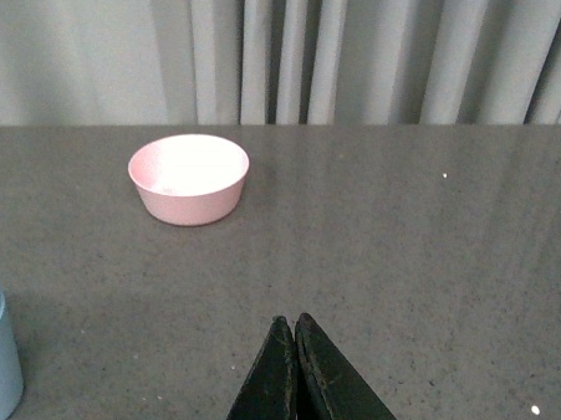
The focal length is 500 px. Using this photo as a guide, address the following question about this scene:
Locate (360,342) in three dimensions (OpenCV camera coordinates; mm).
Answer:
(59, 99, 373)

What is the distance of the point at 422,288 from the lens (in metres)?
0.424

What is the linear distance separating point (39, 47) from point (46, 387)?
45.7cm

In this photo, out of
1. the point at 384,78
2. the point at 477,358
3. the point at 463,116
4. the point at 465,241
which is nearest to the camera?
the point at 477,358

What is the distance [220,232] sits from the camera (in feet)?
1.564

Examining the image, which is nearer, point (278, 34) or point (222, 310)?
point (222, 310)

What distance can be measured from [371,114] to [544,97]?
0.228m

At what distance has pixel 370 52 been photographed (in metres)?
0.650

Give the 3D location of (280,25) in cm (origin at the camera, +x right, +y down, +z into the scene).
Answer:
(0.0, -22.6, 60.9)

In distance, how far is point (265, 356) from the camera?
84mm

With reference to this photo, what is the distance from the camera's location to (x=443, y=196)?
1.795ft

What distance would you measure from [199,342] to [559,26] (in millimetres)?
582

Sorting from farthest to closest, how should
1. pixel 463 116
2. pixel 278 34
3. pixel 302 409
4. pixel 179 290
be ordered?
pixel 463 116 → pixel 278 34 → pixel 179 290 → pixel 302 409

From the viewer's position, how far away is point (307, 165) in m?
0.590

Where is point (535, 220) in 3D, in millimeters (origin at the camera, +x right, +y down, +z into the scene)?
(259, 11, 517)

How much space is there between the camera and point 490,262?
1.505 ft

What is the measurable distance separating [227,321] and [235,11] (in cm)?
38.8

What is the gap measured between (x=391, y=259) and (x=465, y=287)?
0.219ft

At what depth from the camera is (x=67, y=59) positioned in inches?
24.44

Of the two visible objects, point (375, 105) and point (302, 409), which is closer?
point (302, 409)

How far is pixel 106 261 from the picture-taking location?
0.435 m

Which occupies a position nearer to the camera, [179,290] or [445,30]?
[179,290]

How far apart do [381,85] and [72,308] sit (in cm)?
48.3
